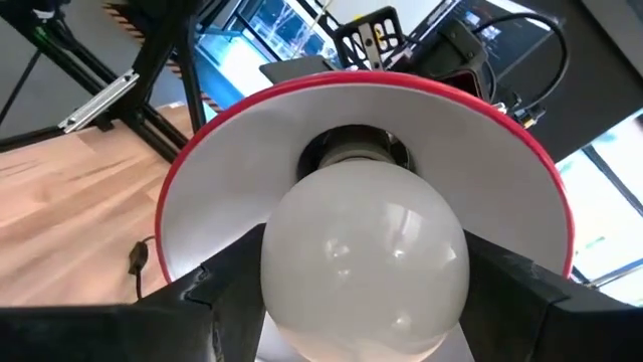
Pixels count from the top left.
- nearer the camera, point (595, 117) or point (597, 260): Point (595, 117)
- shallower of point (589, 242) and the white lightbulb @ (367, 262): The white lightbulb @ (367, 262)
